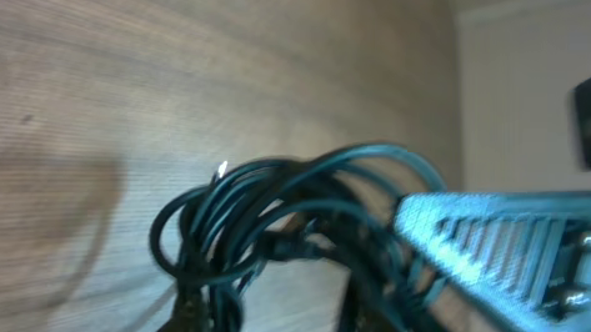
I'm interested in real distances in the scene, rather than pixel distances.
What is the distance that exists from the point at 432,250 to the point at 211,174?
6.71 inches

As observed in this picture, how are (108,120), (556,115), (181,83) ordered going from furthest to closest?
(556,115) > (181,83) > (108,120)

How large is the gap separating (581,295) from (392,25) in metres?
0.475

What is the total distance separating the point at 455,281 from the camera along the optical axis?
0.144 meters

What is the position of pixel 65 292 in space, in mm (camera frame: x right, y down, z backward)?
(-113, 63, -194)

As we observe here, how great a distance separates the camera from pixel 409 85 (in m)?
0.582

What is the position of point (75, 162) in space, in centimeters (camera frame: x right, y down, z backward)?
(-11.2, -0.2, -20.3)

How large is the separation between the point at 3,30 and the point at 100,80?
4.8 cm

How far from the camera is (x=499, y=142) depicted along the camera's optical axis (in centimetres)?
77.1

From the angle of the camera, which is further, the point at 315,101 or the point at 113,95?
the point at 315,101

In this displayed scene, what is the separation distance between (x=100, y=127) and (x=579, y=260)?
0.727 ft

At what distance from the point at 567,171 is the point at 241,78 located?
65.4 centimetres

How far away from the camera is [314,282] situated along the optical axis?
14.46 inches

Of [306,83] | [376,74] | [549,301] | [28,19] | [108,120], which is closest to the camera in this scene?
[549,301]

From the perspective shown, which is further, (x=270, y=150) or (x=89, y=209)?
(x=270, y=150)

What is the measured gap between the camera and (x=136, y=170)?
0.231 meters

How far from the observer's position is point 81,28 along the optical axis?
0.211 meters

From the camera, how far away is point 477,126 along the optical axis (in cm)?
79.3

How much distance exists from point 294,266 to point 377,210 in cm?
17.0

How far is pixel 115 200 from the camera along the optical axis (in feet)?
0.719

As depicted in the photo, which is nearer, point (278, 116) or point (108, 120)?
point (108, 120)

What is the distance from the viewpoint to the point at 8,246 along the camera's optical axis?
17.6cm

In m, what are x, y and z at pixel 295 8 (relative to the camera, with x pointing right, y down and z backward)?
(0.000, -0.142, -0.370)
